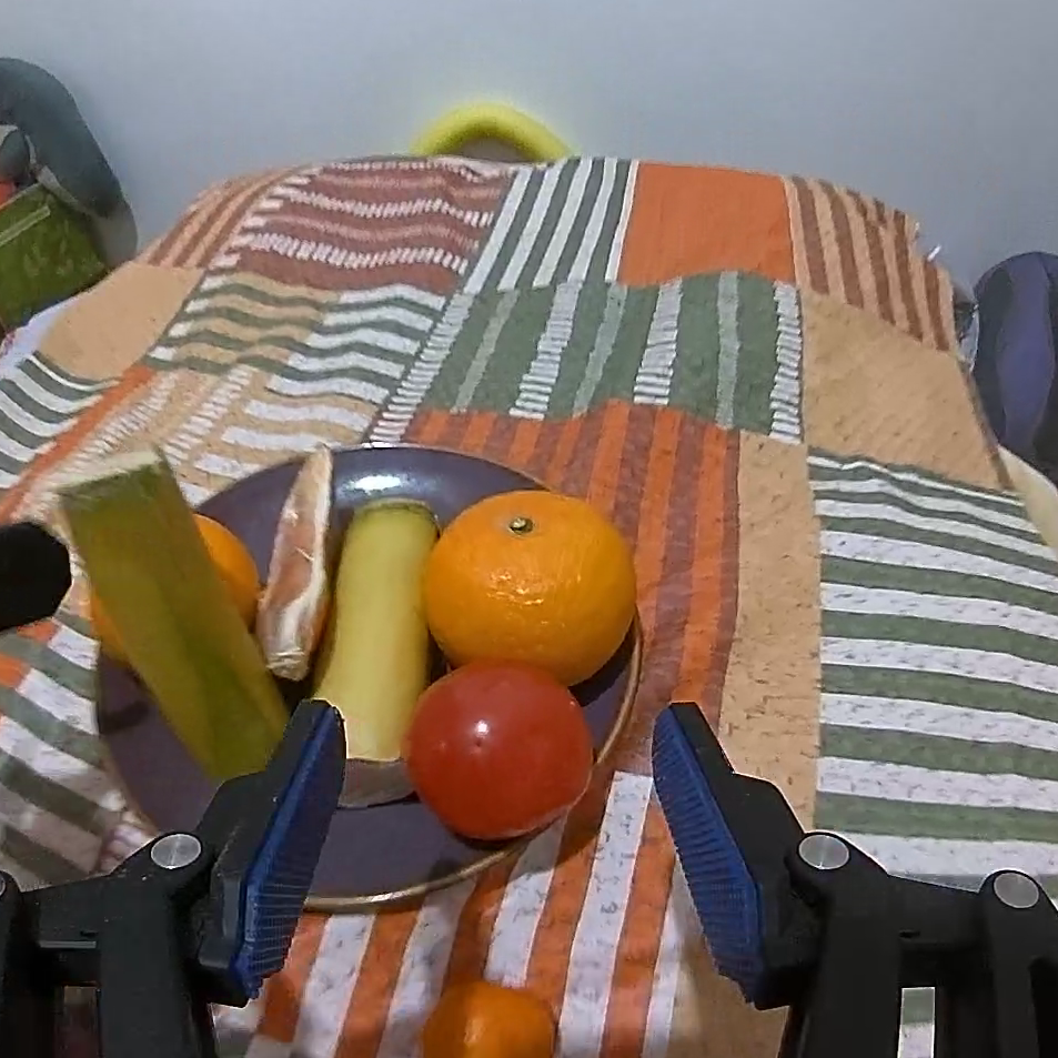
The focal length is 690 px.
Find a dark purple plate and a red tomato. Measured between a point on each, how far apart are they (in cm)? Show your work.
Dark purple plate: pixel (393, 473), depth: about 29.1 cm
Red tomato: pixel (499, 749), depth: about 16.4 cm
Difference in the image plane: about 9.3 cm
Depth difference = 29.1 - 16.4 = 12.7 cm
Total distance = sqrt(difference in the image plane^2 + depth difference^2) = sqrt(9.3^2 + 12.7^2) = 15.7 cm
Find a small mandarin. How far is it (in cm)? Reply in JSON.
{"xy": [486, 1038], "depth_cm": 13.9}
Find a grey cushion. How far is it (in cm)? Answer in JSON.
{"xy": [37, 102], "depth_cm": 100.3}
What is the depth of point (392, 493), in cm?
28.6
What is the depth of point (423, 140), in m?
1.12
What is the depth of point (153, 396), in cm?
38.0
